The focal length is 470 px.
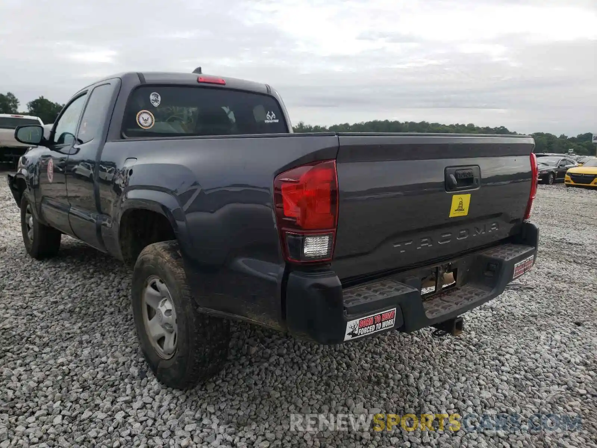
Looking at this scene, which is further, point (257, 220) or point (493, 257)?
point (493, 257)

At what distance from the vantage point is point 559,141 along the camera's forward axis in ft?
68.2

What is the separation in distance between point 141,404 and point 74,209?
194 centimetres

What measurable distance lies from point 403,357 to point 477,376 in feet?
1.61

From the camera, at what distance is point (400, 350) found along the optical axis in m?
3.38

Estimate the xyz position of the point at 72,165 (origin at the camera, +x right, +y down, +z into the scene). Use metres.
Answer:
(-1.88, -0.48, 3.88)

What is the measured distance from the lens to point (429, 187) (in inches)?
94.7

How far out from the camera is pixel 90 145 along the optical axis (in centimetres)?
363

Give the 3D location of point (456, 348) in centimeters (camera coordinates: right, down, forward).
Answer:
(117, 93, 346)

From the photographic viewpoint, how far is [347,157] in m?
2.07

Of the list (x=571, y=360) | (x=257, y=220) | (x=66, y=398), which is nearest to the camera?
(x=257, y=220)

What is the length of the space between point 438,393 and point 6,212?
9152 millimetres

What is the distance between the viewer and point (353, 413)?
266 centimetres

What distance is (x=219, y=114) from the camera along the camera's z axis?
12.9 ft

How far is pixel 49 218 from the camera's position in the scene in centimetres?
457

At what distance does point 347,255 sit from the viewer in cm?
216

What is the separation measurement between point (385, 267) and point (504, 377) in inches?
55.6

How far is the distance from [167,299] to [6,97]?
59444 millimetres

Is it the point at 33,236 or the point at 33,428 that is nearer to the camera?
the point at 33,428

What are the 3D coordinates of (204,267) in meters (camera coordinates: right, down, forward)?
(-0.48, 0.22, 2.38)

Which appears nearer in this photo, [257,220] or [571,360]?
[257,220]

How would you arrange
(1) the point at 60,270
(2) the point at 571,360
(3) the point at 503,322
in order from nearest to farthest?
1. (2) the point at 571,360
2. (3) the point at 503,322
3. (1) the point at 60,270

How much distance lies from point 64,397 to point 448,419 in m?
2.23
